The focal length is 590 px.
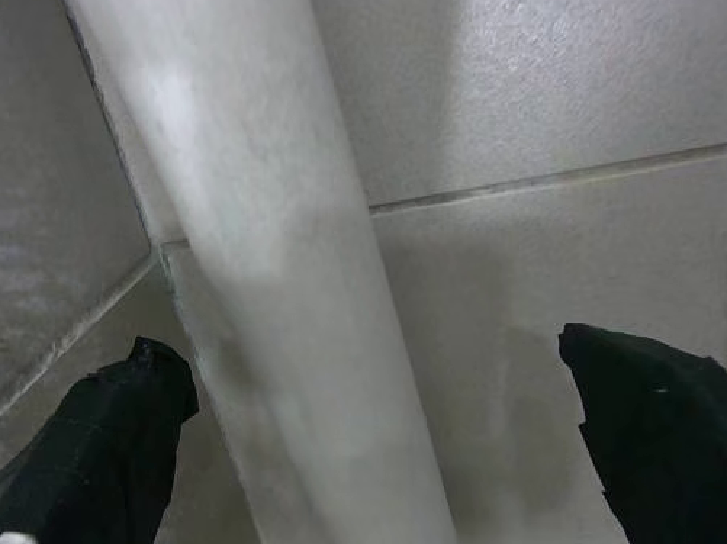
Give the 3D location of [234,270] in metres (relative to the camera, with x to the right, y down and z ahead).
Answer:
(-0.025, 0.000, 0.112)

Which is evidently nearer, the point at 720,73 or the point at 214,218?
the point at 214,218

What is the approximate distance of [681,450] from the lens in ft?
0.234

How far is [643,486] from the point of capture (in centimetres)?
7.9

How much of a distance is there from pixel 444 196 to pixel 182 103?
8.9 cm

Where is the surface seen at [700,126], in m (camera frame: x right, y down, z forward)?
(0.087, -0.037, 0.156)

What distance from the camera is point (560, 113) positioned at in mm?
158

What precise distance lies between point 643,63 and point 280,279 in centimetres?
10.7

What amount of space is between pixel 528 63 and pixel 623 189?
44 millimetres

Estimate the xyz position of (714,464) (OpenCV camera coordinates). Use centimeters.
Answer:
(4.0, 2.2, 6.7)

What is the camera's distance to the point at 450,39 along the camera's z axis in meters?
0.153

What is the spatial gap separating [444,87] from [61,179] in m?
0.100

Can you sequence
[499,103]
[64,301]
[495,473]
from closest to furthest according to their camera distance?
1. [64,301]
2. [499,103]
3. [495,473]

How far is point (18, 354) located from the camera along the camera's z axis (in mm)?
113

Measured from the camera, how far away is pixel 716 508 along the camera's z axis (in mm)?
66

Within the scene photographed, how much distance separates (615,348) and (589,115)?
8.7 centimetres

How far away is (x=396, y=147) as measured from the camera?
6.54 inches

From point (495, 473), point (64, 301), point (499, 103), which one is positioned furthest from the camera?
point (495, 473)

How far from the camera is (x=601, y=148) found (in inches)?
6.32

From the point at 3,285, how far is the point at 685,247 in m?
0.173

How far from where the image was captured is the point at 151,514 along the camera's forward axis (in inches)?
3.21

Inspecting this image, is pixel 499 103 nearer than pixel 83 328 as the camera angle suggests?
No
